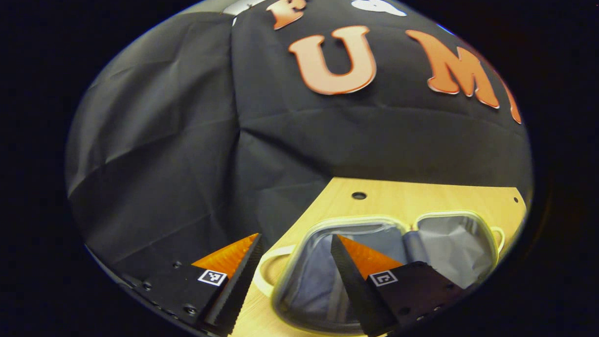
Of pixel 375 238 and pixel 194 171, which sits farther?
pixel 194 171

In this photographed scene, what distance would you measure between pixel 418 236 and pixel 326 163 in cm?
46.6

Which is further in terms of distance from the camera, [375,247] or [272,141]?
[272,141]

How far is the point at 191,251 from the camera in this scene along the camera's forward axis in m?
0.564

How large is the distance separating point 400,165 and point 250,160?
2.176 feet

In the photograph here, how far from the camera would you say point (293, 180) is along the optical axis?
2.392 feet

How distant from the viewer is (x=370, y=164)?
1.811 feet

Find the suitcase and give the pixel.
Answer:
(425, 238)

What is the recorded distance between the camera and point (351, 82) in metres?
0.386

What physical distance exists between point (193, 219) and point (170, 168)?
302 mm

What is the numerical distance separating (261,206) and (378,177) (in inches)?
23.39

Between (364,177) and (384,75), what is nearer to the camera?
(384,75)

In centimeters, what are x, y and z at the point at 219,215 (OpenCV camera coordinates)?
(-42.1, 28.1, 71.4)

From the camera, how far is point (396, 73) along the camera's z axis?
310 millimetres

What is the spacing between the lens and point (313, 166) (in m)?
0.658

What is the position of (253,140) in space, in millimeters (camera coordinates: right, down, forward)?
(-221, -153, 714)

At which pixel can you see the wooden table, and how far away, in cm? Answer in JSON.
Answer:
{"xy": [400, 198], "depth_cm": 44.1}

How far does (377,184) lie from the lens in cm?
55.1

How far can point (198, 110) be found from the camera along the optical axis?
1.762ft
